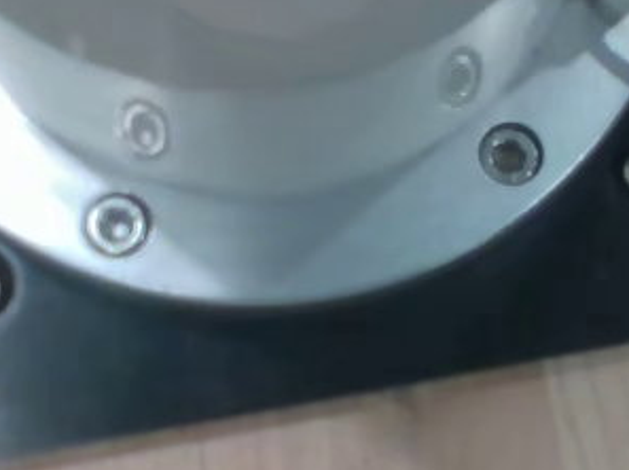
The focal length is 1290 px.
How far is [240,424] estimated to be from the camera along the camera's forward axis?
0.605 ft

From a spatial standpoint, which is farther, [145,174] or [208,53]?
[145,174]

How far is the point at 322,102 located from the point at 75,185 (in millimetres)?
41

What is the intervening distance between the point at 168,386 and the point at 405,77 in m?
0.058

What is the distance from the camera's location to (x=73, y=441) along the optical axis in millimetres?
180

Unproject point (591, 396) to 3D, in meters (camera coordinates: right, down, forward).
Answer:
(0.040, 0.024, 0.186)

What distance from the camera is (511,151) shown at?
0.178 meters

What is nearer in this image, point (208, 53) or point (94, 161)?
point (208, 53)

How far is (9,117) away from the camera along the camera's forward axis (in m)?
0.178

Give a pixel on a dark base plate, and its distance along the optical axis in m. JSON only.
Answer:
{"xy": [310, 335], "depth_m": 0.184}

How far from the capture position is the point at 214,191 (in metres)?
0.174

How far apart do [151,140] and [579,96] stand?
5.9 centimetres

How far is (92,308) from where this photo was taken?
184 millimetres

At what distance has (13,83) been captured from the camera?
0.171 meters

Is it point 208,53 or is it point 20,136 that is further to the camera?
point 20,136

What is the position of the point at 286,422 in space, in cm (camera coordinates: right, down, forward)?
(-0.4, 2.7, 18.5)

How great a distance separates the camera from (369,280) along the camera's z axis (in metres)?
0.174

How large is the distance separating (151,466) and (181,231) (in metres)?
0.035

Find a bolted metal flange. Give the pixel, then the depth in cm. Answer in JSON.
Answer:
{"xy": [265, 248], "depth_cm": 17.4}
